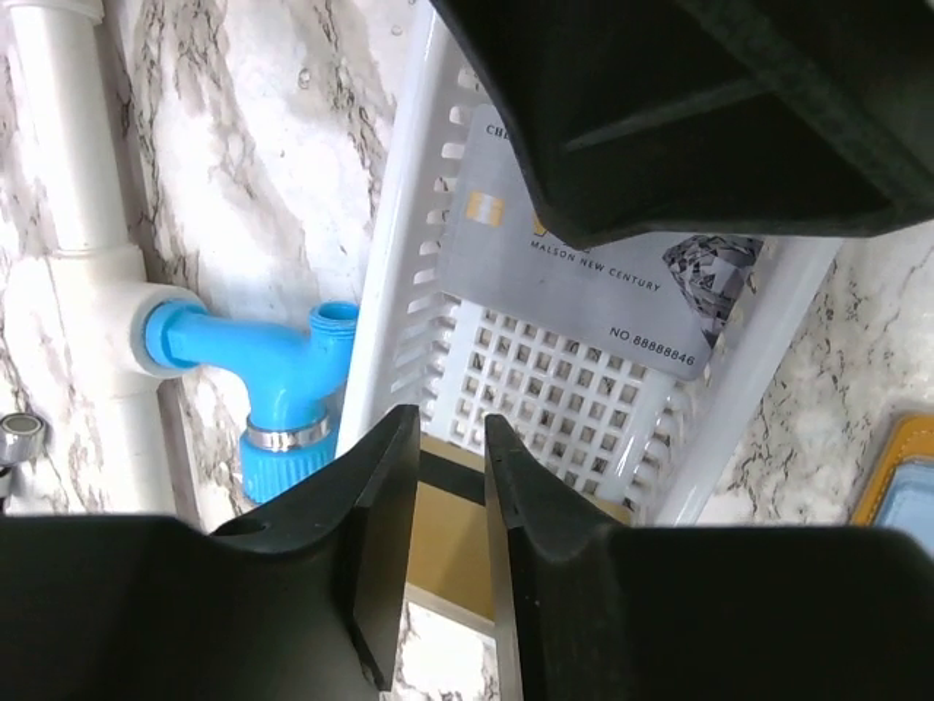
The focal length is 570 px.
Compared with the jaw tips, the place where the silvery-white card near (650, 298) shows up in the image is higher.
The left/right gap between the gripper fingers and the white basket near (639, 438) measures 0.063 meters to the right.
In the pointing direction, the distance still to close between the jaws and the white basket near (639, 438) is 0.021 meters.
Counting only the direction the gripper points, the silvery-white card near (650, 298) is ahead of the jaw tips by 0.036 meters.
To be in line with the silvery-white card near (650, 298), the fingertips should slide 0.057 meters to the right.
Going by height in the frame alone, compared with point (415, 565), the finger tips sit higher.
